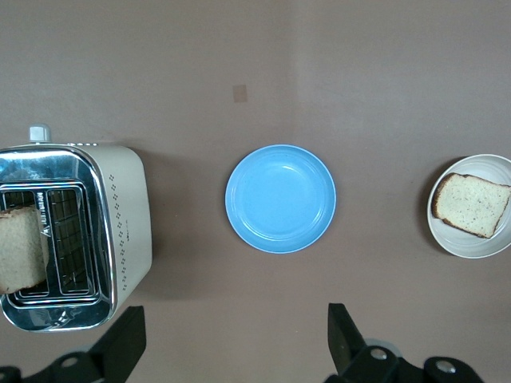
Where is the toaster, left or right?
Left
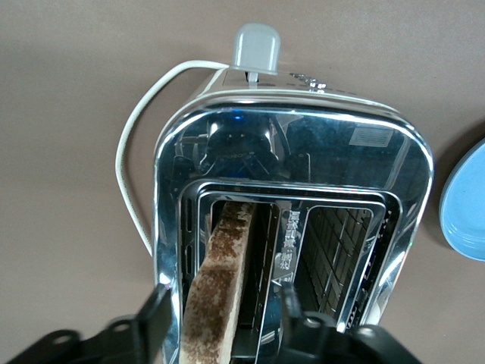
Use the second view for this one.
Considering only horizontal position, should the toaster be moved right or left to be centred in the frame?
Left
